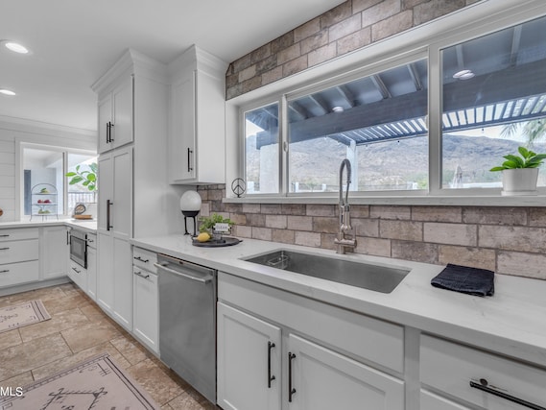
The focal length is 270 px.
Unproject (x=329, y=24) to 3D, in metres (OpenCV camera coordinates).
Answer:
(0.37, -1.19, 1.78)

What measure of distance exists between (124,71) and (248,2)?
133 centimetres

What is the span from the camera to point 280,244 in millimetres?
2046

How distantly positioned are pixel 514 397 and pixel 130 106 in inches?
109

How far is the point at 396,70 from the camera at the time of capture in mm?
1725

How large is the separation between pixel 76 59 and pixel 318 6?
6.72 feet

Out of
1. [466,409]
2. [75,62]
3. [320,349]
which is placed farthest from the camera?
[75,62]

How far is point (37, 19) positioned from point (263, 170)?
1.89 meters

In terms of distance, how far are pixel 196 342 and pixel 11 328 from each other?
224 centimetres

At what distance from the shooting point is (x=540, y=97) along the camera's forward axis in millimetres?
1301

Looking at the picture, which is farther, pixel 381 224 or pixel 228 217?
pixel 228 217

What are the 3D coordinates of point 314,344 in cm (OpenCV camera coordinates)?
(16, 56, 109)

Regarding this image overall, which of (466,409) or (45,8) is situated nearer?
(466,409)

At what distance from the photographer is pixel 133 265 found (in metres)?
2.19

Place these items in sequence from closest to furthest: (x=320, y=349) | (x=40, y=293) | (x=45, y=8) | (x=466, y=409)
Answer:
(x=466, y=409) < (x=320, y=349) < (x=45, y=8) < (x=40, y=293)

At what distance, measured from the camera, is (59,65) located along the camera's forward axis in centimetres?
233

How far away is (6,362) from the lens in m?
1.96

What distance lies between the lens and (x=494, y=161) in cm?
140

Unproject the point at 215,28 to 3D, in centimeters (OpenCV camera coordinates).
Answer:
(-42, -127, 191)

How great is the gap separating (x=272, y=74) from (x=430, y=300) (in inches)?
72.9

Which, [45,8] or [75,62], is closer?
[45,8]

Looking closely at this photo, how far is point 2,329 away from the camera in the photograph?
8.00ft

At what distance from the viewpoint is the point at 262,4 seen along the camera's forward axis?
5.53 ft
